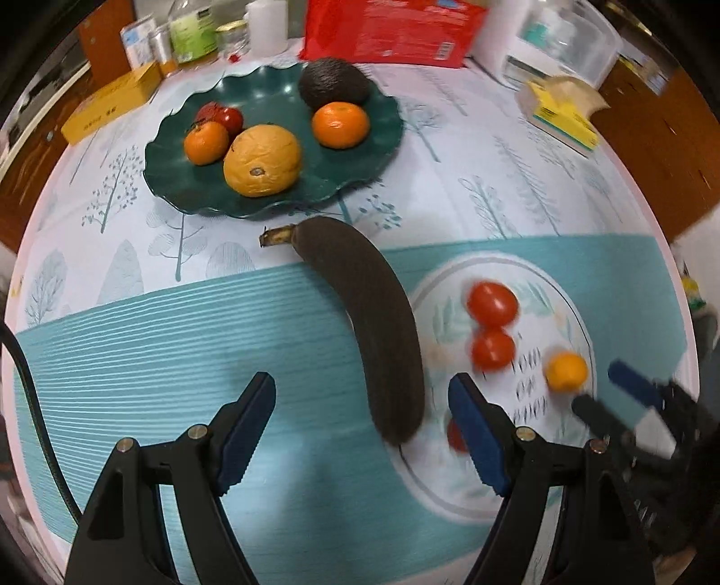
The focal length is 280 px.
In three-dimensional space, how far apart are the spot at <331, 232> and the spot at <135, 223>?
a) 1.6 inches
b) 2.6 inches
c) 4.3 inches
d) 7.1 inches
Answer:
d
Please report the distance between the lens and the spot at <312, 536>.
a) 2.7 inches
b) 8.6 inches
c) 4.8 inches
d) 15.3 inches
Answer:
c
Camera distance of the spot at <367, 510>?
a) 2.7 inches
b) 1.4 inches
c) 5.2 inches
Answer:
c
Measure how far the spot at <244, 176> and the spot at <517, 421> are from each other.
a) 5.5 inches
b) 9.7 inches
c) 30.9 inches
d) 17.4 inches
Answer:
b
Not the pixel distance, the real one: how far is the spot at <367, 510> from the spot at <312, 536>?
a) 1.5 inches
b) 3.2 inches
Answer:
a
